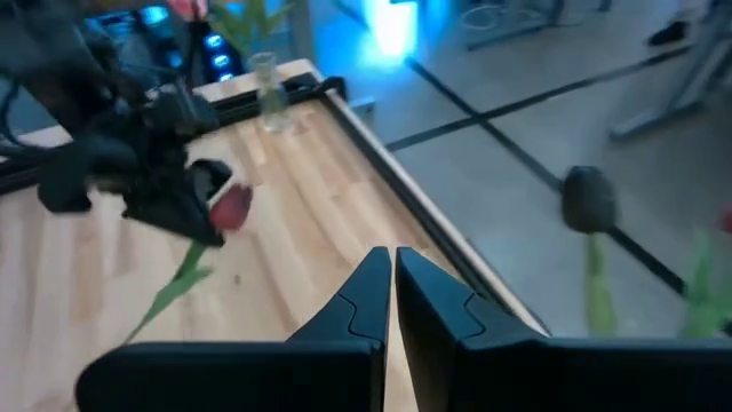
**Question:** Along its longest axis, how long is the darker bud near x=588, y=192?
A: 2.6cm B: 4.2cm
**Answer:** B

